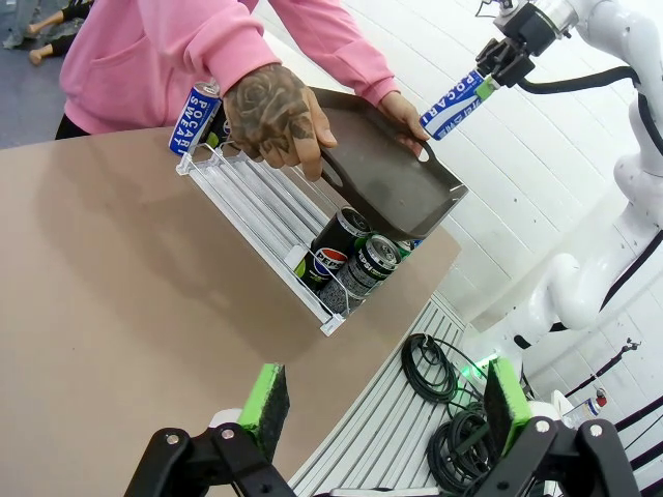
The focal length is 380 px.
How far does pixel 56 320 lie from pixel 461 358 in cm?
92.0

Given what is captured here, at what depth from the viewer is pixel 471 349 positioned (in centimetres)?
95.1

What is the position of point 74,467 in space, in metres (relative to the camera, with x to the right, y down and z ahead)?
(-0.234, 0.195, 0.242)

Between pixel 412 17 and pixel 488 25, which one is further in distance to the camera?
pixel 412 17

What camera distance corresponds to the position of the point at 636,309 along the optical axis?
4.928ft

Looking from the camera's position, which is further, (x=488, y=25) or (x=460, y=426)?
(x=488, y=25)

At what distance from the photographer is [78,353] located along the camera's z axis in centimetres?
31.7

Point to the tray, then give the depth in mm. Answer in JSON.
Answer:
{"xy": [388, 176], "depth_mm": 586}

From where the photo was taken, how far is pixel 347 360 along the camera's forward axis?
53.4cm

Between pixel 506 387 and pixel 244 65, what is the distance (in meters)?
0.40

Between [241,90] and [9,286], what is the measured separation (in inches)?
13.57

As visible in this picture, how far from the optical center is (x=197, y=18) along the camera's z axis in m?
0.38

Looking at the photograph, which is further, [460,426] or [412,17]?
[412,17]

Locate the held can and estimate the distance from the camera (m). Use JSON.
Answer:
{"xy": [456, 104], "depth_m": 0.544}

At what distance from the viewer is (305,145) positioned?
1.270ft

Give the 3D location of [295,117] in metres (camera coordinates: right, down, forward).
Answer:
(-0.037, -0.144, 0.380)

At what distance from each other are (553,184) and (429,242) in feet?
3.58

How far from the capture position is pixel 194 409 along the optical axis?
0.36 m

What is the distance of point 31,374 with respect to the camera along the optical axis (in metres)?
0.27
